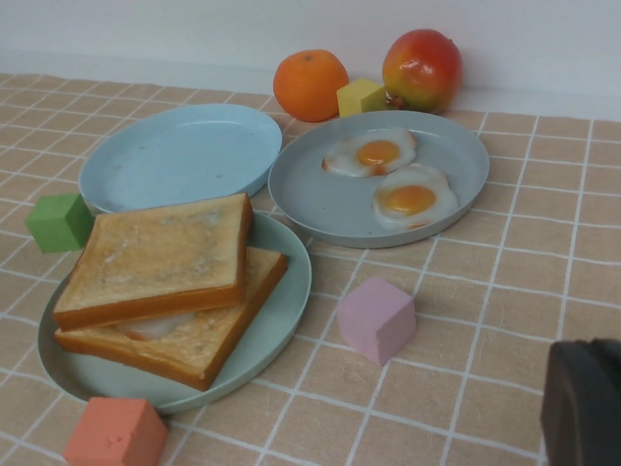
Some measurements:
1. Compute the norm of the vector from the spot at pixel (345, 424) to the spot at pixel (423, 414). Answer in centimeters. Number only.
4.5
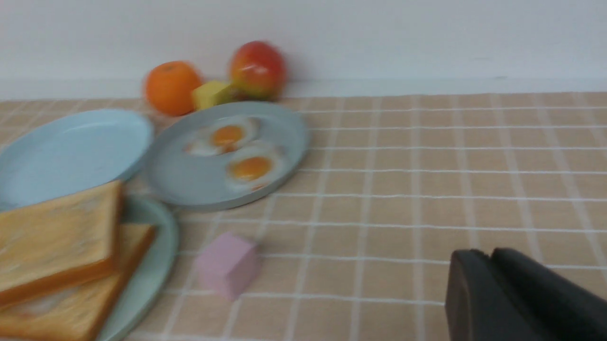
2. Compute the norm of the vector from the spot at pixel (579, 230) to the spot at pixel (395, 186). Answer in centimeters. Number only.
16.2
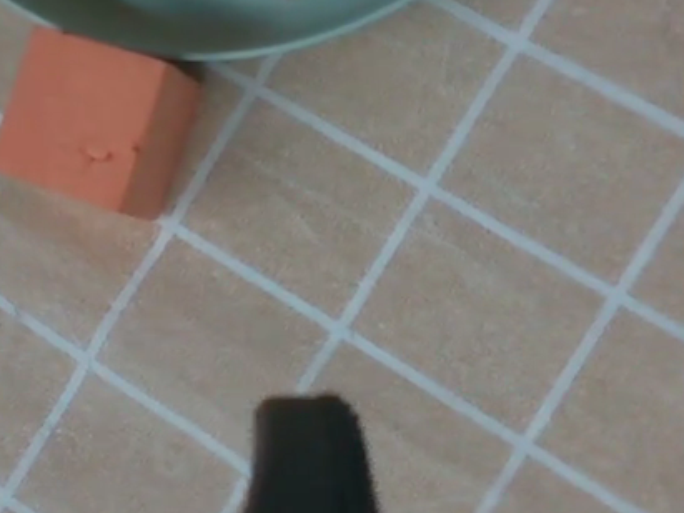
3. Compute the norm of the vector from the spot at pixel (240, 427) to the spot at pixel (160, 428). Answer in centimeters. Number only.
1.9
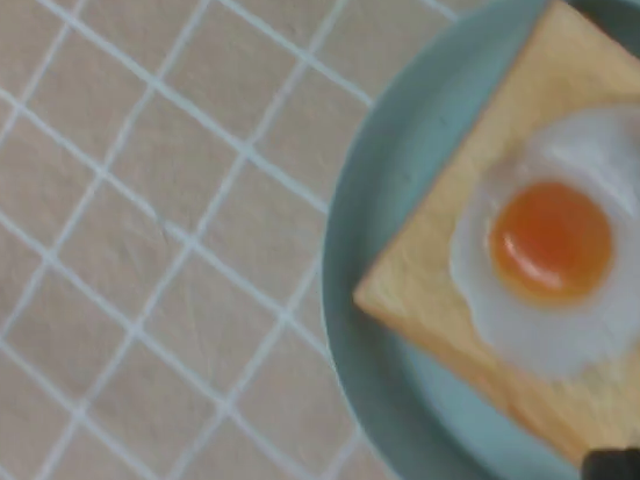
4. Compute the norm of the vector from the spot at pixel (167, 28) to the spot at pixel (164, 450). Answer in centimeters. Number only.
15.4
